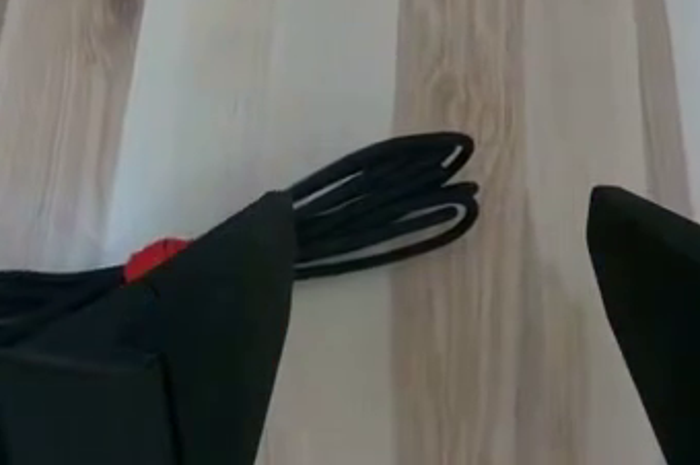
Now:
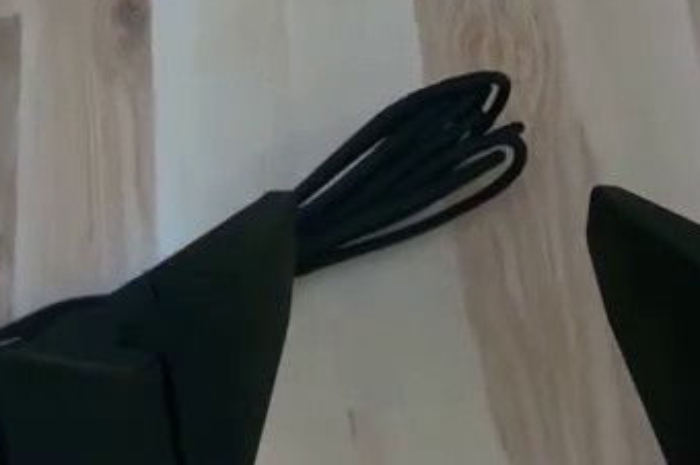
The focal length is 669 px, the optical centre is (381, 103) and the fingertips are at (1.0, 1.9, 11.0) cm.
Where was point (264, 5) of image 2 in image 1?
[255, 22]
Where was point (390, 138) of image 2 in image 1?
[362, 175]
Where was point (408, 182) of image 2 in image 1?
[368, 218]
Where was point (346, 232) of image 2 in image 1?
[304, 254]
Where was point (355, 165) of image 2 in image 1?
[326, 191]
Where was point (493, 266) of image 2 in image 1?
[423, 312]
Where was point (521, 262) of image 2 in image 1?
[450, 313]
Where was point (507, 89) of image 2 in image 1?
[469, 150]
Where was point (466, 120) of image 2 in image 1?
[429, 172]
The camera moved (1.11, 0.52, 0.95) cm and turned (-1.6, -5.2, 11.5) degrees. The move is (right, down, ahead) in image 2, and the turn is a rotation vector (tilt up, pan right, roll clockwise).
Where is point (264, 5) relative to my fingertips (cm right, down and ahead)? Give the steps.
Match in image 1: (255, 22)
Lens distortion: small
Without the rotation = (255, 22) rotated by (1.6, 5.2, -11.5) degrees = (301, 25)
Parallax in x = 301 − 264 = 37 px
Pixels from centre = 301 − 381 = -80 px
Depth = (focal length × move right − pixels from centre × move ahead) ÷ parallax = (669 × 1.11 − (-80) × 0.95) ÷ 37 = (742.59 − (-76)) ÷ 37 = 818.59 ÷ 37 = 22.1 cm
Right of the camera = (x − centre x) × depth ÷ focal length = (264 − 381) × 22.1 ÷ 669 = -3.9 cm
Down from the camera = (y − centre y) × depth ÷ focal length = (5 − 103) × 22.1 ÷ 669 = -3.2 cm
From the fingertips = (right, down, depth) − fingertips = (-3.9, -3.2, 22.1) − (1.0, 1.9, 11.0) = (-4.9, -5.1, 11.1) cm
Is that point where the fingertips would close? no
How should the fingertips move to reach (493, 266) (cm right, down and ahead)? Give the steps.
Match in image 1: (423, 312)
Lens distortion: small
Without the rotation = (423, 312) rotated by (1.6, 5.2, -11.5) degrees = (523, 276)
Parallax in x = 523 − 493 = 30 px
Pixels from centre = 523 − 381 = 142 px
Depth = (focal length × move right − pixels from centre × move ahead) ÷ parallax = (669 × 1.11 − 142 × 0.95) ÷ 30 = (742.59 − 134.9) ÷ 30 = 607.69 ÷ 30 = 20.3 cm
Right of the camera = (x − centre x) × depth ÷ focal length = (493 − 381) × 20.3 ÷ 669 = 3.4 cm
Down from the camera = (y − centre y) × depth ÷ focal length = (266 − 103) × 20.3 ÷ 669 = 4.9 cm
From the fingertips = (right, down, depth) − fingertips = (3.4, 4.9, 20.3) − (1.0, 1.9, 11.0) = (2.4, 3.0, 9.3) cm
Is that point where the fingertips would close? no
